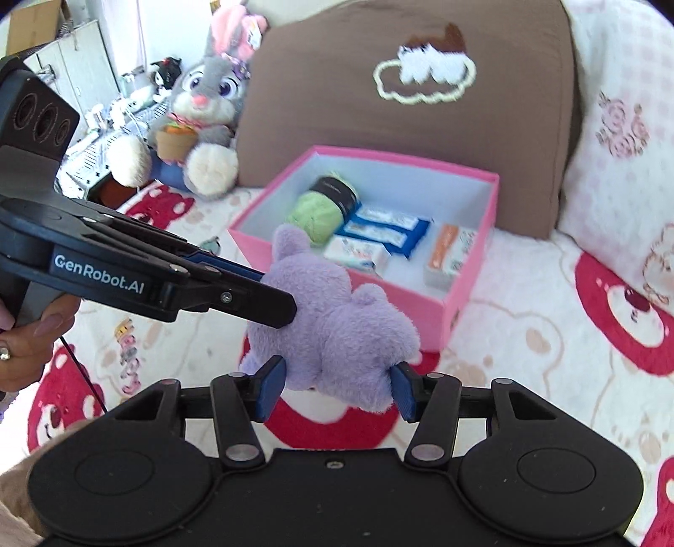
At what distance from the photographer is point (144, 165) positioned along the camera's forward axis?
555mm

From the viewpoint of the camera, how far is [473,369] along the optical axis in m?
0.31

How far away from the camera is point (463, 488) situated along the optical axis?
0.04 metres

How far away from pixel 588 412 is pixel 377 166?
1.390 feet

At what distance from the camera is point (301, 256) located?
158mm

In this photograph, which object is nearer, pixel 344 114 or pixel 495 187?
pixel 495 187

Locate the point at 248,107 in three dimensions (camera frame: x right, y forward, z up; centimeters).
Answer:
(-17.8, 55.6, 38.6)

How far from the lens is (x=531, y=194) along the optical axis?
343 millimetres

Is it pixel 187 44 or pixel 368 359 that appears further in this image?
pixel 187 44

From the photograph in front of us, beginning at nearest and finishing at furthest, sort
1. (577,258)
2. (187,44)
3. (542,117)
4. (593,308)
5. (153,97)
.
(542,117)
(593,308)
(577,258)
(187,44)
(153,97)

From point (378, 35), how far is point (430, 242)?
0.33 m

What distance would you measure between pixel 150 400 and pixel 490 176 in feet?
1.29

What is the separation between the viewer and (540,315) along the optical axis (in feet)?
1.05

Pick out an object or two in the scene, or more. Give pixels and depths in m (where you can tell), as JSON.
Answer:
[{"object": "brown cushion", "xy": [400, 139], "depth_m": 0.398}, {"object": "pink box", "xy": [471, 269]}, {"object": "red-and-white bedspread", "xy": [547, 336], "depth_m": 0.305}, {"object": "green yarn ball", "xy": [316, 212], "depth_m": 0.432}, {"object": "grey bunny plush", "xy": [207, 110], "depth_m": 0.561}, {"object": "purple plush toy", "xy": [337, 328], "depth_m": 0.137}]

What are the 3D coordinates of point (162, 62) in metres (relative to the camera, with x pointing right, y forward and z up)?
(-0.795, 0.998, 1.063)

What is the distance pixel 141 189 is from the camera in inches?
31.05

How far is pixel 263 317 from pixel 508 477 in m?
0.12

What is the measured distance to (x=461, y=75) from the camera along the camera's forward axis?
29.8cm
